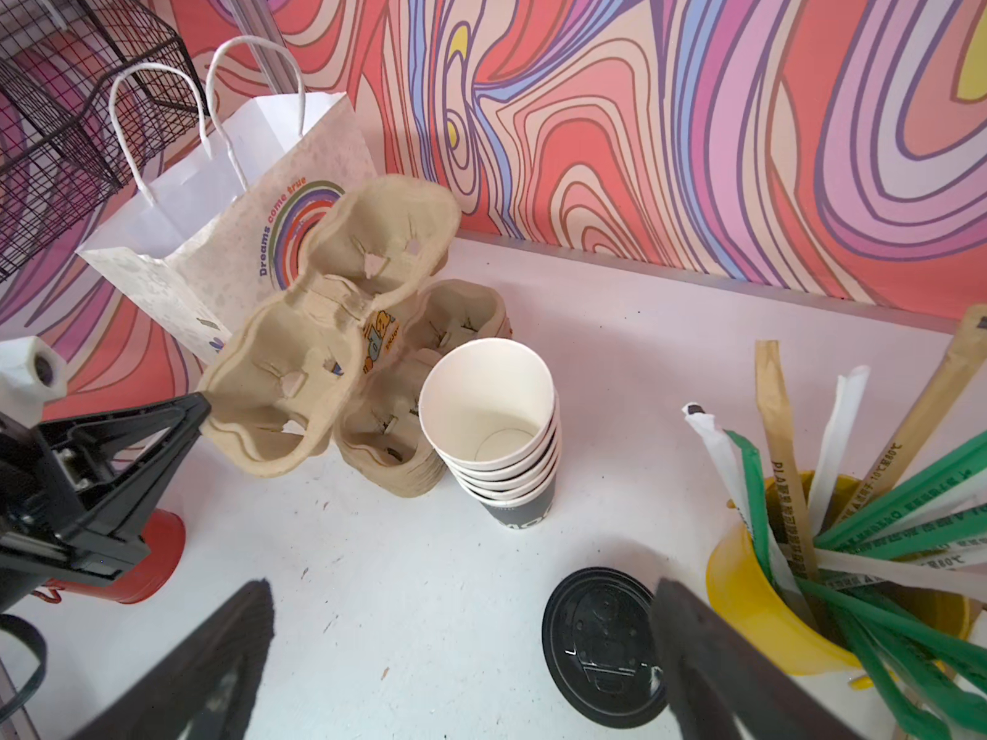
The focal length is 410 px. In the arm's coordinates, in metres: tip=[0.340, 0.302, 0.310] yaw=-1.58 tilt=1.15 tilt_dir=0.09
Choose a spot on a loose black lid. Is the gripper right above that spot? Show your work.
Loose black lid: at (599, 645)
Where the gripper would land: (544, 692)
Gap right in the picture ≈ 0.044 m
Gap up in the picture ≈ 0.024 m
Picture right, in the arm's axes = (cos(yaw), sin(yaw)) = (cos(-1.58), sin(-1.58)) = (-0.009, -1.000)
Picture up, in the arm's axes = (-sin(yaw), cos(yaw)) = (1.000, -0.009)
Move = gap right * picture right + gap up * picture up = 0.044 * (-0.009, -1.000) + 0.024 * (1.000, -0.009) = (0.024, -0.044) m
Target = tip + move = (0.340, 0.302) + (0.024, -0.044) = (0.364, 0.258) m
Length of the move = sqrt(0.024^2 + (-0.044)^2) = 0.050 m
Lined up (within 0.02 m)? 0.050 >= 0.02, so no
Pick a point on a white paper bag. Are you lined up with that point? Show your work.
White paper bag: at (195, 211)
Where the gripper would land: (544, 692)
Gap right in the picture ≈ -0.265 m
Gap up in the picture ≈ 0.322 m
Picture right, in the arm's axes = (cos(yaw), sin(yaw)) = (cos(-1.58), sin(-1.58)) = (-0.009, -1.000)
Picture up, in the arm's axes = (-sin(yaw), cos(yaw)) = (1.000, -0.009)
Move = gap right * picture right + gap up * picture up = -0.265 * (-0.009, -1.000) + 0.322 * (1.000, -0.009) = (0.324, 0.262) m
Target = tip + move = (0.340, 0.302) + (0.324, 0.262) = (0.664, 0.564) m
Length of the move = sqrt(0.324^2 + 0.262^2) = 0.417 m
Lined up (within 0.02 m)? 0.417 >= 0.02, so no
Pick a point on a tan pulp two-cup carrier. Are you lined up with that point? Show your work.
Tan pulp two-cup carrier: at (330, 322)
Where the gripper would land: (544, 692)
Gap right in the picture ≈ -0.100 m
Gap up in the picture ≈ 0.163 m
Picture right, in the arm's axes = (cos(yaw), sin(yaw)) = (cos(-1.58), sin(-1.58)) = (-0.009, -1.000)
Picture up, in the arm's axes = (-sin(yaw), cos(yaw)) = (1.000, -0.009)
Move = gap right * picture right + gap up * picture up = -0.100 * (-0.009, -1.000) + 0.163 * (1.000, -0.009) = (0.164, 0.099) m
Target = tip + move = (0.340, 0.302) + (0.164, 0.099) = (0.504, 0.401) m
Length of the move = sqrt(0.164^2 + 0.099^2) = 0.192 m
Lined up (within 0.02 m)? 0.192 >= 0.02, so no
